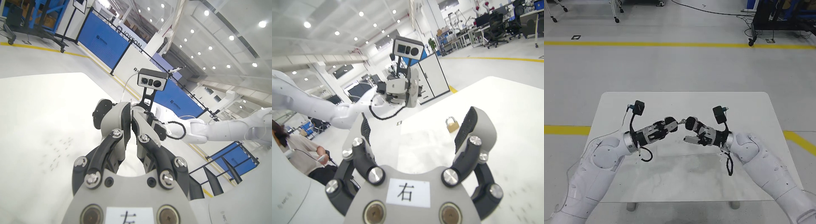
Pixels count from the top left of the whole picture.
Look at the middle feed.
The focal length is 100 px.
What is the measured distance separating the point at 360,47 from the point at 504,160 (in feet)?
25.980

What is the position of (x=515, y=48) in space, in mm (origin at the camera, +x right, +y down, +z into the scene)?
(2736, -1549, 2451)

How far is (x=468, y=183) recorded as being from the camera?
0.746ft

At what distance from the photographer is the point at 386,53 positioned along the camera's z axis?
19.454ft

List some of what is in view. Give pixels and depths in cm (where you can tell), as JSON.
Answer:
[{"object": "white bench", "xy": [506, 102], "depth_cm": 35.9}, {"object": "silver shackle", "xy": [447, 122]}]

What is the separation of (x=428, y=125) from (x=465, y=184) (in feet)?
0.931

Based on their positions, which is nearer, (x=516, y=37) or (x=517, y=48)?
(x=517, y=48)

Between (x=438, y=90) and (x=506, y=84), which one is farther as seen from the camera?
(x=438, y=90)

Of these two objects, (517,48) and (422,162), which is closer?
(422,162)

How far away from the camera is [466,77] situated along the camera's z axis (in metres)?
2.533

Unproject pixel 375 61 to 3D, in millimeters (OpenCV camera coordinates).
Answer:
(-2148, -2786, 6026)

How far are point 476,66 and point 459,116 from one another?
10.149 feet

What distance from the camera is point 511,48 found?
8.441 feet

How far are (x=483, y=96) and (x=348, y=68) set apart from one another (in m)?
7.201

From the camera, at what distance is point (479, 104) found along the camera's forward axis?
0.425 meters

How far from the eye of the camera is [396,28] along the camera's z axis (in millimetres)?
5735

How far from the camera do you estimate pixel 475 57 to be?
11.437ft

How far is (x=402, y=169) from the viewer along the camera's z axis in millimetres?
366
